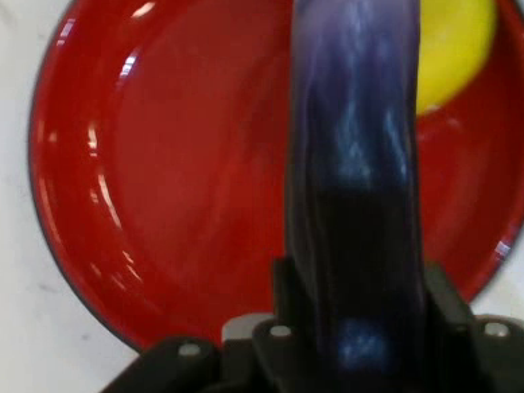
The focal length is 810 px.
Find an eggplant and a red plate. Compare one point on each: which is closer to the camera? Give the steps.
Eggplant: pixel (353, 232), depth ≈ 15.5 cm
Red plate: pixel (159, 129), depth ≈ 42.8 cm
Compare the depths: 15.5 < 42.8
Closer to the camera: eggplant
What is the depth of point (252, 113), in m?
0.416
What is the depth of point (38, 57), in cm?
45.6
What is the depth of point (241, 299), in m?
0.405
